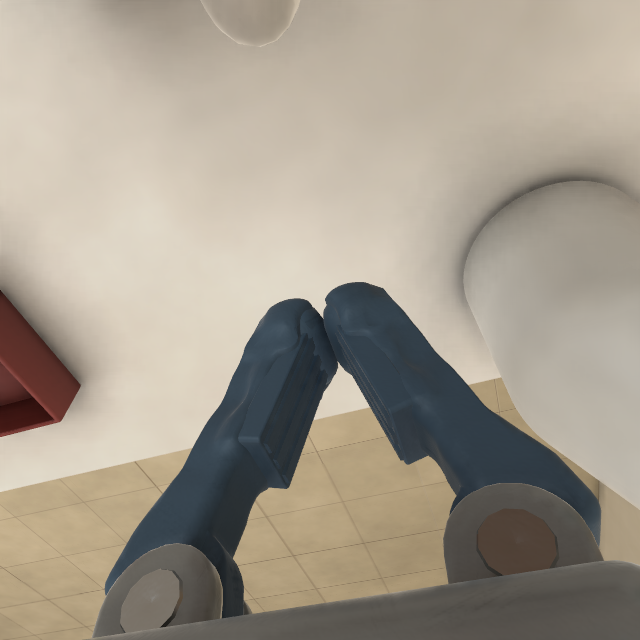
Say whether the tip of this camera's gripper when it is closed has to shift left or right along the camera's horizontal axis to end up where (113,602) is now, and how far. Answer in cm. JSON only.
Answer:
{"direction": "left", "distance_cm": 3.2}

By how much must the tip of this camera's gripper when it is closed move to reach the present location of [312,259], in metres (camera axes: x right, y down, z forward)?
(-0.006, -0.030, 0.105)

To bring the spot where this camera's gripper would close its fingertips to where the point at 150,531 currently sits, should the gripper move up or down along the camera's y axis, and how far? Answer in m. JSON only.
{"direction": "down", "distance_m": 0.034}

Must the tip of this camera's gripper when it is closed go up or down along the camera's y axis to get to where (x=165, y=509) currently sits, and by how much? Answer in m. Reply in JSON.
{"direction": "down", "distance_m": 0.031}

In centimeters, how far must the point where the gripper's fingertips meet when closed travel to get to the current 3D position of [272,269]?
11.4

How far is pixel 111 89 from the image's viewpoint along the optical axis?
0.185 metres

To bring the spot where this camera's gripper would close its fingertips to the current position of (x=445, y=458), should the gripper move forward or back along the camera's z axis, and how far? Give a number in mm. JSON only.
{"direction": "back", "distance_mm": 46}

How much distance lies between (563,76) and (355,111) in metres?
0.079

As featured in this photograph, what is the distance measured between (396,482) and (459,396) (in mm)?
1749

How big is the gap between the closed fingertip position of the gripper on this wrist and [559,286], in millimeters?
85

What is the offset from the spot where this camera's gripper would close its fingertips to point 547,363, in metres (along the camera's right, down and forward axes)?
(0.070, 0.013, 0.031)

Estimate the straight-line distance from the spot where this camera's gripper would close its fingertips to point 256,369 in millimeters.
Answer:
27

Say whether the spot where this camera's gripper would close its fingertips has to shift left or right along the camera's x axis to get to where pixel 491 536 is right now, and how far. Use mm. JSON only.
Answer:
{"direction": "right", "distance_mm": 19}

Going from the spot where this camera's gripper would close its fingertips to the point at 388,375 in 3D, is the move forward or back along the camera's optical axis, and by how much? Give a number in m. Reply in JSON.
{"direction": "back", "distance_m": 0.033}

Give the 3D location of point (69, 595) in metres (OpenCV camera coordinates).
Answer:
(-1.137, 1.250, 2.202)

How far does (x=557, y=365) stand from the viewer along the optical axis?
0.151 metres

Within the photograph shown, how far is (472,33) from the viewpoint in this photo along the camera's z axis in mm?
174

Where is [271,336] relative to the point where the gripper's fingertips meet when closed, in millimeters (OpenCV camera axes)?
(-13, 3, -15)

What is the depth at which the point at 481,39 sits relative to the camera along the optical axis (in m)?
0.176

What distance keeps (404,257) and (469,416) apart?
0.513ft
